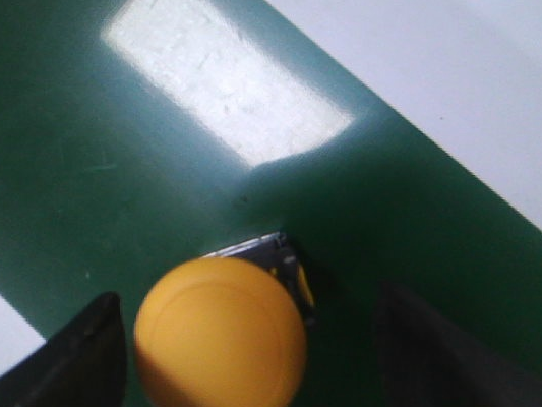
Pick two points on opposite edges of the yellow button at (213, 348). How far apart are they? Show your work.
Physical size ≈ 3.5 cm
Opposite edges: (135, 348), (305, 348)
Apparent size = 305 - 135 = 170 px
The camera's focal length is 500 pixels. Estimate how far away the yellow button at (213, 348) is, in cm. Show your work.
Distance from the camera = focal length · physical size / apparent size = 500 · 3.5 / 170 = 10.3 cm
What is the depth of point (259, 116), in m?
0.17
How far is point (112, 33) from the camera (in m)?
0.17
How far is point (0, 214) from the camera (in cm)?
18.0
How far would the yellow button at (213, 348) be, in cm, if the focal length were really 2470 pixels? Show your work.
Distance from the camera = focal length · physical size / apparent size = 2470 · 3.5 / 170 = 50.9 cm
